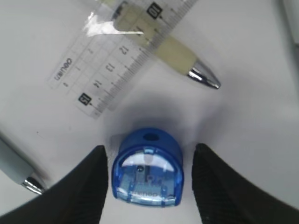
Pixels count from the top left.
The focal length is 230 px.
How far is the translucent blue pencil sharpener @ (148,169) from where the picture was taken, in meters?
0.113
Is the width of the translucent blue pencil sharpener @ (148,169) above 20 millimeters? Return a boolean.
True
